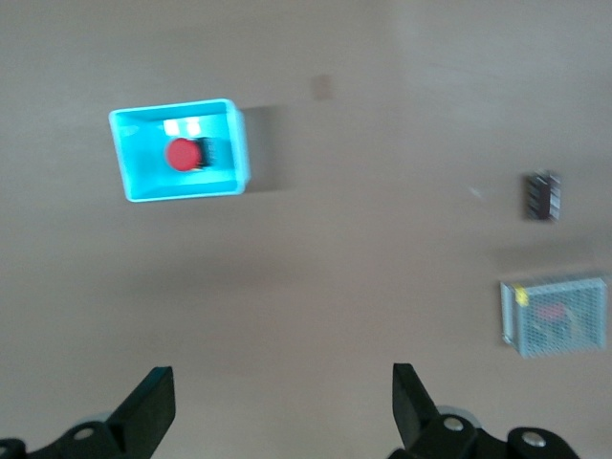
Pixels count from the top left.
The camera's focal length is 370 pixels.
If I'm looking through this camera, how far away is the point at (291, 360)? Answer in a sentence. Its depth is about 574 millimeters.
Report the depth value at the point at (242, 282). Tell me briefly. 547 millimeters from the camera.
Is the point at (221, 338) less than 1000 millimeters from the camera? yep
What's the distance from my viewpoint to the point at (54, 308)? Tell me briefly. Maybe 578 millimeters.
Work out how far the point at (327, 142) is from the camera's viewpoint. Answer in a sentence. It's about 490 millimeters away.
